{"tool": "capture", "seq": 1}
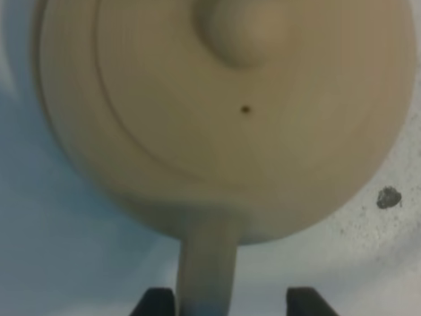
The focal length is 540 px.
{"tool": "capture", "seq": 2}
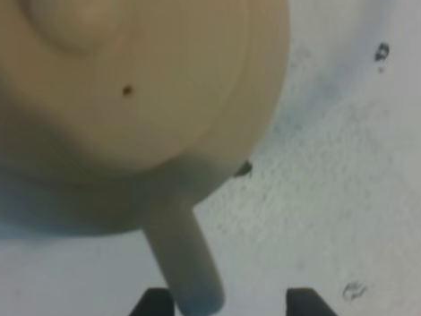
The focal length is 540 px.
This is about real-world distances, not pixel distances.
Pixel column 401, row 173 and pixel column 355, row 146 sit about 2 centimeters from each other.
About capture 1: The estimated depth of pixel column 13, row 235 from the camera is 18 centimeters.
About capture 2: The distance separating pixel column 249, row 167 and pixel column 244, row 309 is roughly 5 centimeters.
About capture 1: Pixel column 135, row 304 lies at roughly 18 centimeters from the camera.
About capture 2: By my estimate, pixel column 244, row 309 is 19 centimeters from the camera.
